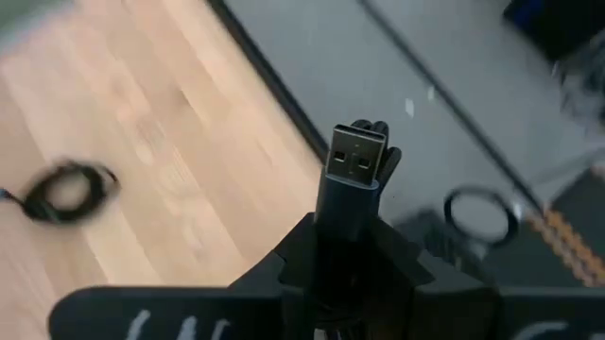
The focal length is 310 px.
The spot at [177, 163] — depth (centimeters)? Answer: I'd say 39.8 cm.
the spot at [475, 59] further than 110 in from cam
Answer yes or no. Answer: no
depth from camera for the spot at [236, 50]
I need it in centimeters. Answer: Maybe 47.1 cm.
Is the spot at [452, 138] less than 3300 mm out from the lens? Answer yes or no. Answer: yes
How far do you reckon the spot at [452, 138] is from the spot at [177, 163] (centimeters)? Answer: The distance is about 146.3 cm.
